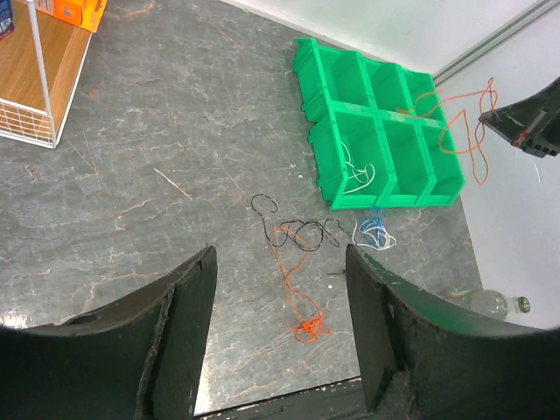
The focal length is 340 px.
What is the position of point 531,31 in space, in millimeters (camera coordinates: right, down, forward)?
(585, -425, 808)

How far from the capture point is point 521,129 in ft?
1.445

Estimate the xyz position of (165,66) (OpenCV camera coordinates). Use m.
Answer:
(-0.195, -0.235, 0.554)

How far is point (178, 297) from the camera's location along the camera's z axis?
95 mm

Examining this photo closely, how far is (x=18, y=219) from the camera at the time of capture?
1.301 ft

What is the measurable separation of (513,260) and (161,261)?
791mm

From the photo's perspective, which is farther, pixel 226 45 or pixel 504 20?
pixel 504 20

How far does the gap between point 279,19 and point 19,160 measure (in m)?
0.563

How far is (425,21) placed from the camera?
2.659ft

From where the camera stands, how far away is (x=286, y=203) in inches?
23.56

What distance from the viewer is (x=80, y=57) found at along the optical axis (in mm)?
480

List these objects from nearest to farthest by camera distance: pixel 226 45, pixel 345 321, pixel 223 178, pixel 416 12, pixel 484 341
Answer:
pixel 484 341 < pixel 223 178 < pixel 345 321 < pixel 226 45 < pixel 416 12

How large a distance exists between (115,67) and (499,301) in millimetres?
753

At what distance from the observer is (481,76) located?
904mm

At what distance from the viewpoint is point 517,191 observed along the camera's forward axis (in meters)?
0.812

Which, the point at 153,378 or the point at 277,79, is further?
the point at 277,79

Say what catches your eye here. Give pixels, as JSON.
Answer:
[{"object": "orange cable", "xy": [302, 302]}]

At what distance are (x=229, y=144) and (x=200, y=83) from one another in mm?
117
